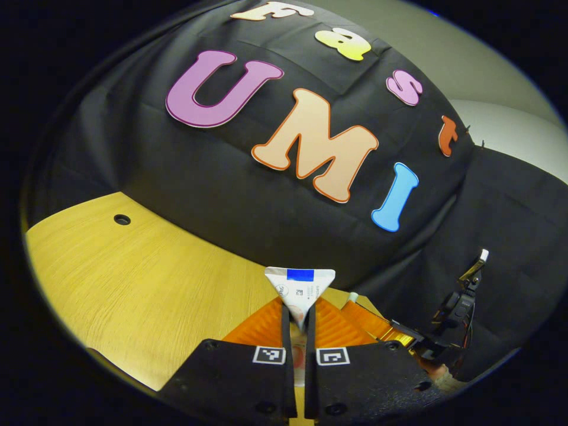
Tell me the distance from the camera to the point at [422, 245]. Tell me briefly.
I'd estimate 73.1 centimetres.
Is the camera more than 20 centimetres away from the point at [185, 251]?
Yes
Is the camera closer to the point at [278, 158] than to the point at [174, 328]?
No
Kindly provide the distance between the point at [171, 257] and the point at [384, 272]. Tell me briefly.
They're about 83.4 centimetres apart.
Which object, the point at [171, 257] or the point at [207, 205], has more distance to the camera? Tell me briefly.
Looks like the point at [207, 205].
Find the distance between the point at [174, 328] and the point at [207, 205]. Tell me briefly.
It comes to 40.6 centimetres.
